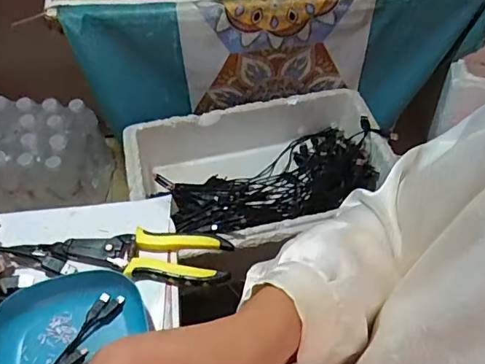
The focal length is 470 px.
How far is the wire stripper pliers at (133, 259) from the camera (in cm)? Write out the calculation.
Edges: (62, 256), (224, 274)
Real size across the view ≈ 16.7 cm
Size in pixels = √((224 - 62)² + (274 - 256)²) = 163 px
Distance = focal length × real size / size in pixels = 470 × 16.7 / 163 = 48.2 cm
